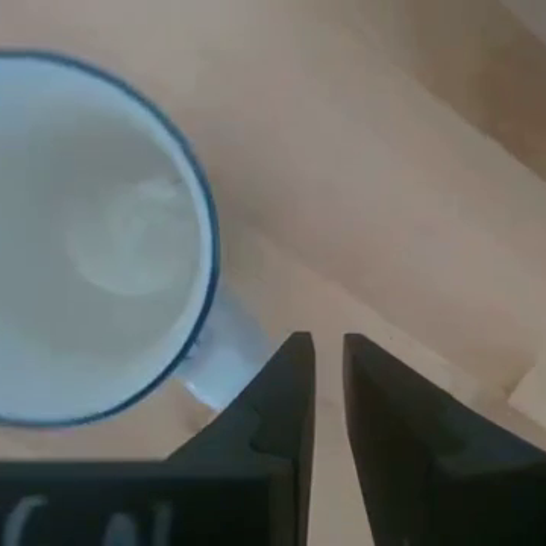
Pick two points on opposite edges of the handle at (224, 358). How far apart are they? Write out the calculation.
Actual span: about 4.5 cm
Opposite edges: (203, 402), (248, 312)
Apparent span = sqrt((248 - 203)^2 + (402 - 312)^2) = 101 px
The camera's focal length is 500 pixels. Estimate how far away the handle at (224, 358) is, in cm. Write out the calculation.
Depth = focal length * actual span / apparent span = 500 * 4.5 / 101 = 22.3 cm
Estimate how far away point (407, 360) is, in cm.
23.0
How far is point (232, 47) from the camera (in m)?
0.207
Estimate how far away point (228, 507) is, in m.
0.034
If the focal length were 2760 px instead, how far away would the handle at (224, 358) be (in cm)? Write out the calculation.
Depth = focal length * actual span / apparent span = 2760 * 4.5 / 101 = 123.0 cm
